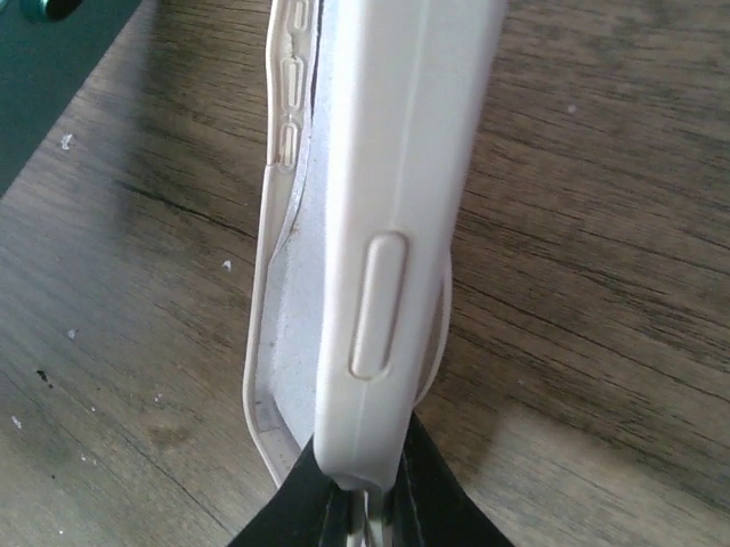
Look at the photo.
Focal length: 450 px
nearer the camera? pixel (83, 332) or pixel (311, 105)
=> Pixel (311, 105)
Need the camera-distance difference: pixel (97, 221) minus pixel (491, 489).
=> 0.073 m
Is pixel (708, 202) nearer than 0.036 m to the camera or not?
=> No
